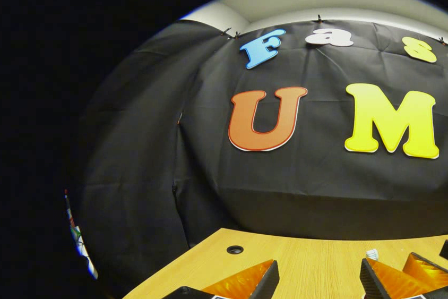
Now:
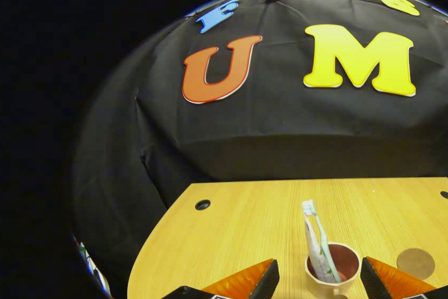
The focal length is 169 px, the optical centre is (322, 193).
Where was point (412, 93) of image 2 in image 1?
[436, 155]
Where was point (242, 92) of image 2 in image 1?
[288, 147]
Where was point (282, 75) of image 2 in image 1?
[325, 135]
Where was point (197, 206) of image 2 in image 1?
[228, 250]
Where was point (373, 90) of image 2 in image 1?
[404, 154]
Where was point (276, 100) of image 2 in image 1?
[320, 161]
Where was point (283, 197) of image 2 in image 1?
[318, 254]
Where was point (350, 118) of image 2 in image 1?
[384, 183]
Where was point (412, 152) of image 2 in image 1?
[436, 212]
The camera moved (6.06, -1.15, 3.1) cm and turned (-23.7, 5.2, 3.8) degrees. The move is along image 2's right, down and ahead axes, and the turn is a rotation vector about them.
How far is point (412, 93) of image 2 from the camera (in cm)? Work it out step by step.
Match in image 1: (436, 155)
Lens distortion: too large to triangulate
Depth ~ 38.1 cm
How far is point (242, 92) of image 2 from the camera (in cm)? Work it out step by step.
Match in image 1: (288, 147)
Lens distortion: too large to triangulate
Depth ~ 35.2 cm
